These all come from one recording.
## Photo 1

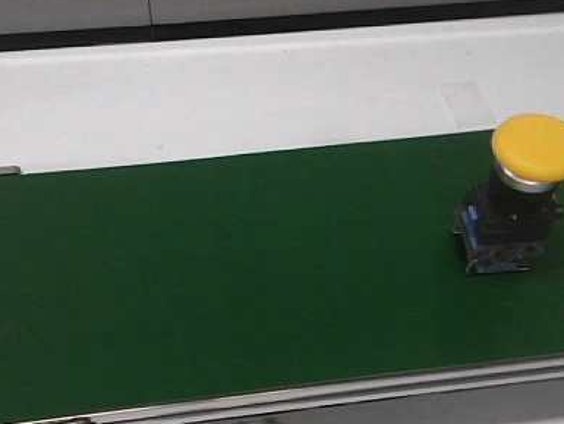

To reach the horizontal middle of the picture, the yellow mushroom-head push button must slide left.
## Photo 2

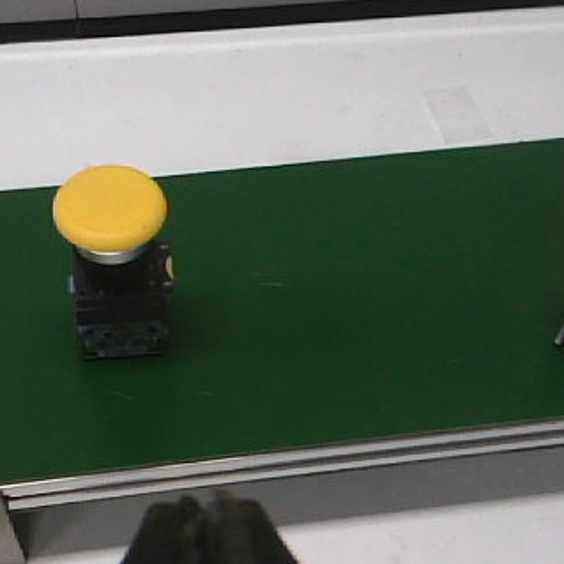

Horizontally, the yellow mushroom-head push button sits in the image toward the left.
